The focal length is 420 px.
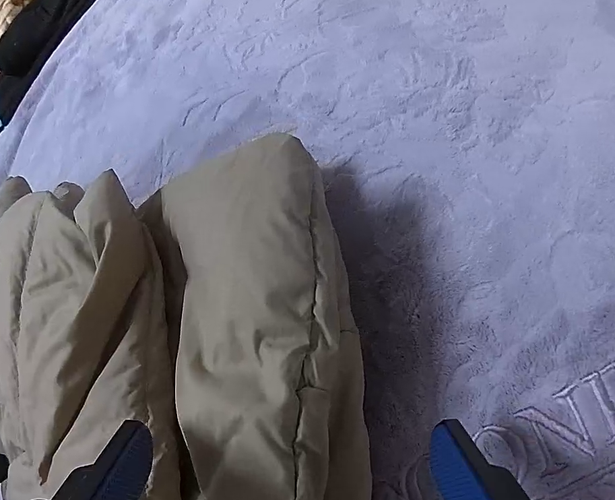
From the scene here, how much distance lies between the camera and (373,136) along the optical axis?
7.87 inches

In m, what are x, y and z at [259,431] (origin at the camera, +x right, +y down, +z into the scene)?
(-0.013, 0.049, 0.105)

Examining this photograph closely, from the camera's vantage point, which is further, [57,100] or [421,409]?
[57,100]

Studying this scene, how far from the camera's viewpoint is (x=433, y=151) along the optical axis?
18.2 cm

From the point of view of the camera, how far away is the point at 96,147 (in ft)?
1.203

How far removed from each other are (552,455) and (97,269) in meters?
0.182

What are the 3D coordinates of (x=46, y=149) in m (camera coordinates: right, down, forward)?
(-0.331, -0.144, 0.454)

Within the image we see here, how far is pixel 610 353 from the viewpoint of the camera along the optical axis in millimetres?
121

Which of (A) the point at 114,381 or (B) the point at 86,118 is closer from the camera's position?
(A) the point at 114,381

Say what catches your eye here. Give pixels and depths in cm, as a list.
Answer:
- jacket (246, 342): 12.0 cm

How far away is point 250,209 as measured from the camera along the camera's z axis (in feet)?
0.447

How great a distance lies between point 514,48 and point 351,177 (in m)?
0.109

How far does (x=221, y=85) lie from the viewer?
0.879 feet

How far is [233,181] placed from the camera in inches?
5.75

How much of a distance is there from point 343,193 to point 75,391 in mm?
148

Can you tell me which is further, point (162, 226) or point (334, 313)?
point (162, 226)

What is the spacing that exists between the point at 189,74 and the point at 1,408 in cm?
26.2

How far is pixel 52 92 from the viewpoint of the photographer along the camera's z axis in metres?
0.482
